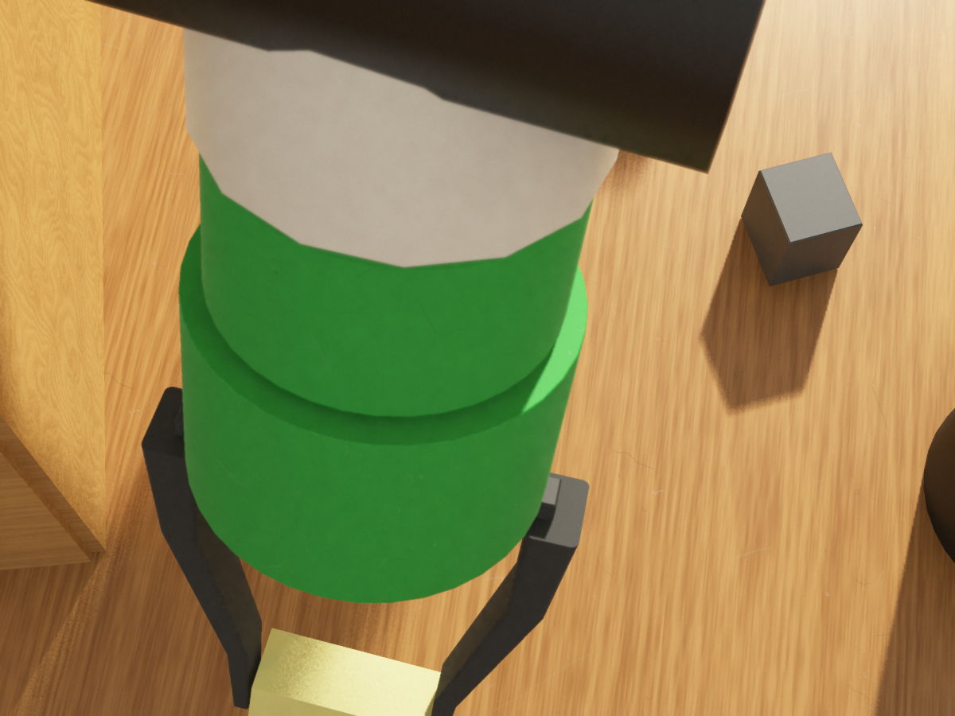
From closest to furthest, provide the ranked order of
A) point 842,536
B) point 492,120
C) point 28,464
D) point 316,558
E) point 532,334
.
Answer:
1. point 492,120
2. point 532,334
3. point 316,558
4. point 28,464
5. point 842,536

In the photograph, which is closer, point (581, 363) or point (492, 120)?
point (492, 120)

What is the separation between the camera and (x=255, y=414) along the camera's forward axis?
284mm

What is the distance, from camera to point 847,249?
1.856 ft

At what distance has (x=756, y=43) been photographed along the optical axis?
0.619 m

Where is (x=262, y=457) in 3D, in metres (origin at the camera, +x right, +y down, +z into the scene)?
(-0.041, 0.019, 0.292)

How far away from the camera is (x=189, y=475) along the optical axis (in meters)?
0.331

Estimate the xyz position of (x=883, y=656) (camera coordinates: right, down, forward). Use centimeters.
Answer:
(14.0, 10.3, 52.6)

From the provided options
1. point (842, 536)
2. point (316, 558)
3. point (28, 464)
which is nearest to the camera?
point (316, 558)

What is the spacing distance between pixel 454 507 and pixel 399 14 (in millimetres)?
125

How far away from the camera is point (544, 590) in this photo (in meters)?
0.358

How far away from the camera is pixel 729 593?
1.749 ft

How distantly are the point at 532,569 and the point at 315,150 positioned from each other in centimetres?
14.8

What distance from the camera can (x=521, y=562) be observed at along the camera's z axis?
351mm

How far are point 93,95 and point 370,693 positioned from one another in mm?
279

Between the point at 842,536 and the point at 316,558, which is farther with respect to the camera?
the point at 842,536

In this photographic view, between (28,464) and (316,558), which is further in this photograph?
(28,464)

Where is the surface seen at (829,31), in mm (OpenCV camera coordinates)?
(143, -133, 622)

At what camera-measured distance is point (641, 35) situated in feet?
0.624

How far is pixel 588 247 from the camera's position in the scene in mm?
583

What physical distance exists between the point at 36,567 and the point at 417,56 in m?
0.372

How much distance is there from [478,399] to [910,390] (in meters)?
0.322

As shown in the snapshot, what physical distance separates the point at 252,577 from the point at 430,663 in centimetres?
6.9
